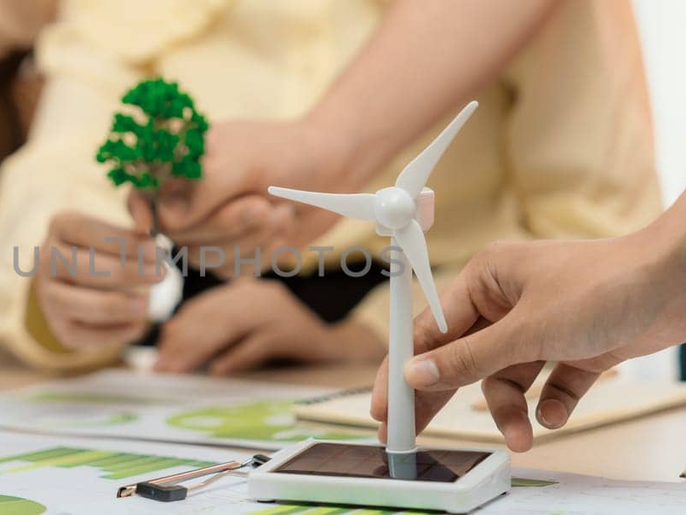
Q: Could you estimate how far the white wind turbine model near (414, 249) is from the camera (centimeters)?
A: 101 centimetres.
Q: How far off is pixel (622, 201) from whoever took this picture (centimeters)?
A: 158 centimetres.
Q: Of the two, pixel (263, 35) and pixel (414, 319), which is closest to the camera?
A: Pixel (414, 319).
